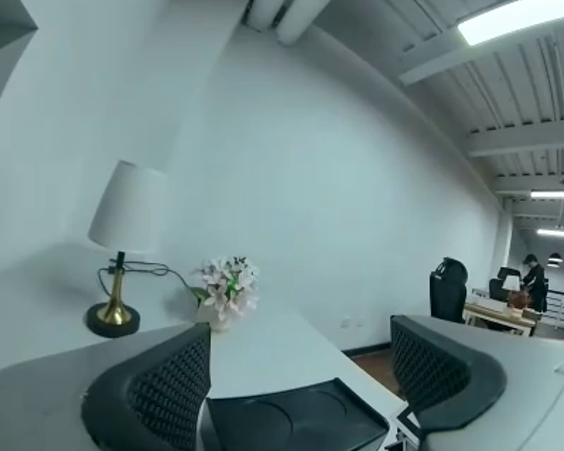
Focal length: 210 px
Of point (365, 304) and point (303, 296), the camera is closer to point (303, 296).
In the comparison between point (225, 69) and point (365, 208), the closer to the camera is point (225, 69).
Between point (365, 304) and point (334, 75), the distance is 6 ft.
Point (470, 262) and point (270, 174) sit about 11 ft from each other.
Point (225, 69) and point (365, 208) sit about 5 ft from each other.
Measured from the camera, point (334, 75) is 5 ft away.
